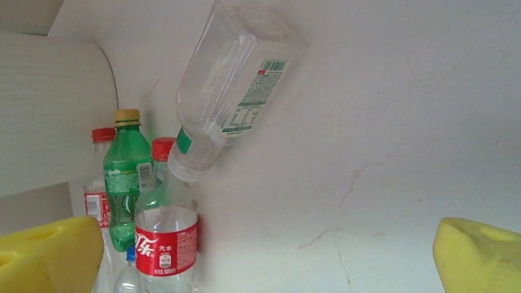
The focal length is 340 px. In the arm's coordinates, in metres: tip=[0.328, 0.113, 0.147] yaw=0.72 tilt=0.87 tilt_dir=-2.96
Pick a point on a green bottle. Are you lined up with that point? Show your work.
Green bottle: at (126, 172)
Spot straight below the gripper: (442, 163)
Offset right in the picture ≈ -0.313 m
Offset up in the picture ≈ -0.052 m
Picture right, in the arm's axes = (cos(yaw), sin(yaw)) = (cos(0.72), sin(0.72)) = (0.752, 0.659)
Picture up, in the arm's axes = (-sin(yaw), cos(yaw)) = (-0.659, 0.752)
Move = offset right · picture right + offset up · picture up = -0.313 · (0.752, 0.659) + (-0.052) · (-0.659, 0.752) = (-0.201, -0.245) m
New position = tip + move = (0.328, 0.113) + (-0.201, -0.245) = (0.127, -0.132) m
Length of the move = √((-0.201)² + (-0.245)²) = 0.317 m
Lined up (within 0.02 m)? 0.317 ≥ 0.02, so no
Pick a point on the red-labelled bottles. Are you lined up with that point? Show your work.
Red-labelled bottles: at (164, 243)
Spot straight below the gripper: (442, 163)
Offset right in the picture ≈ -0.228 m
Offset up in the picture ≈ -0.105 m
Picture right, in the arm's axes = (cos(yaw), sin(yaw)) = (cos(0.72), sin(0.72)) = (0.752, 0.659)
Picture up, in the arm's axes = (-sin(yaw), cos(yaw)) = (-0.659, 0.752)
Move = offset right · picture right + offset up · picture up = -0.228 · (0.752, 0.659) + (-0.105) · (-0.659, 0.752) = (-0.102, -0.229) m
New position = tip + move = (0.328, 0.113) + (-0.102, -0.229) = (0.226, -0.116) m
Length of the move = √((-0.102)² + (-0.229)²) = 0.251 m
Lined up (within 0.02 m)? 0.251 ≥ 0.02, so no
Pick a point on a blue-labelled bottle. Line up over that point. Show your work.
Blue-labelled bottle: at (131, 290)
Spot straight below the gripper: (442, 163)
Offset right in the picture ≈ -0.325 m
Offset up in the picture ≈ -0.198 m
Picture right, in the arm's axes = (cos(yaw), sin(yaw)) = (cos(0.72), sin(0.72)) = (0.752, 0.659)
Picture up, in the arm's axes = (-sin(yaw), cos(yaw)) = (-0.659, 0.752)
Move = offset right · picture right + offset up · picture up = -0.325 · (0.752, 0.659) + (-0.198) · (-0.659, 0.752) = (-0.114, -0.363) m
New position = tip + move = (0.328, 0.113) + (-0.114, -0.363) = (0.214, -0.250) m
Length of the move = √((-0.114)² + (-0.363)²) = 0.380 m
Lined up already (within 0.02 m)? 0.380 ≥ 0.02, so no
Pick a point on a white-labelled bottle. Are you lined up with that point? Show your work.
White-labelled bottle: at (235, 86)
Spot straight below the gripper: (442, 163)
Offset right in the picture ≈ -0.118 m
Offset up in the picture ≈ 0.043 m
Picture right, in the arm's axes = (cos(yaw), sin(yaw)) = (cos(0.72), sin(0.72)) = (0.752, 0.659)
Picture up, in the arm's axes = (-sin(yaw), cos(yaw)) = (-0.659, 0.752)
Move = offset right · picture right + offset up · picture up = -0.118 · (0.752, 0.659) + 0.043 · (-0.659, 0.752) = (-0.117, -0.045) m
New position = tip + move = (0.328, 0.113) + (-0.117, -0.045) = (0.211, 0.068) m
Length of the move = √((-0.117)² + (-0.045)²) = 0.125 m
Lined up (within 0.02 m)? 0.125 ≥ 0.02, so no
